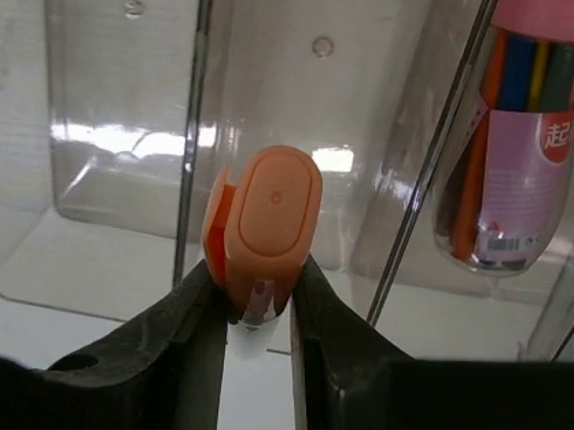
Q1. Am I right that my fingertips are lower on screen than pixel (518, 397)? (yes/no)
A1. No.

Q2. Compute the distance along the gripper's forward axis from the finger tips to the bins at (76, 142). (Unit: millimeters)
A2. 99 mm.

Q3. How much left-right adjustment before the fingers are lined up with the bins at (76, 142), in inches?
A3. Left 3.6 in.

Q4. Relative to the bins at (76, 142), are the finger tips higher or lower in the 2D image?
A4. Lower.

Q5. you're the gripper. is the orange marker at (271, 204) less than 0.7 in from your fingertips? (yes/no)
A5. No.

